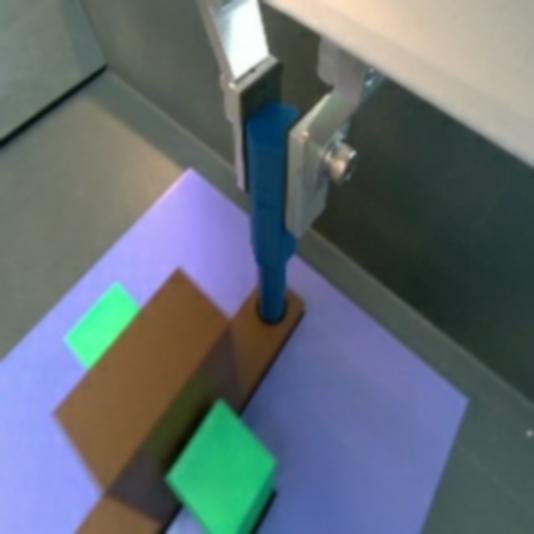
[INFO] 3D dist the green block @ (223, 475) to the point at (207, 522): 1.3cm
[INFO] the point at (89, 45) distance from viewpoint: 41.4cm
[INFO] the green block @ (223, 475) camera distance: 13.1cm
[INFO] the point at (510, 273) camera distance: 22.9cm
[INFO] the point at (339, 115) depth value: 10.8cm
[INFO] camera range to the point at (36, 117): 38.4cm
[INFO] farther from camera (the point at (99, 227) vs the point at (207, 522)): the point at (99, 227)
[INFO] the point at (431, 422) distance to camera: 19.3cm
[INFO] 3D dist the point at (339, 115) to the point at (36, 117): 40.9cm
